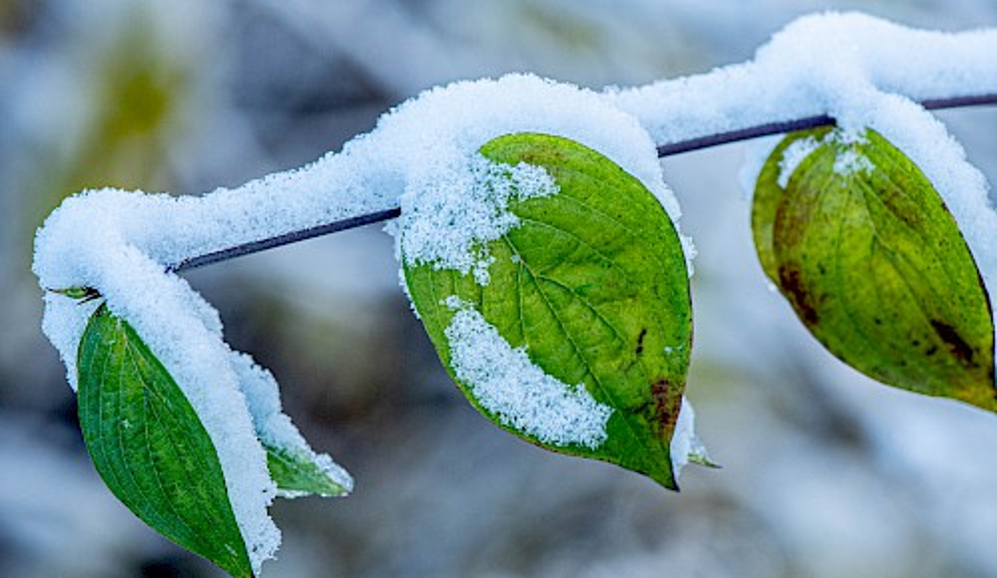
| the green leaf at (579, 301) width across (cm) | 4 |
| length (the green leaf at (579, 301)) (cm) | 5 |
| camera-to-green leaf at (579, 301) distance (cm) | 22 |
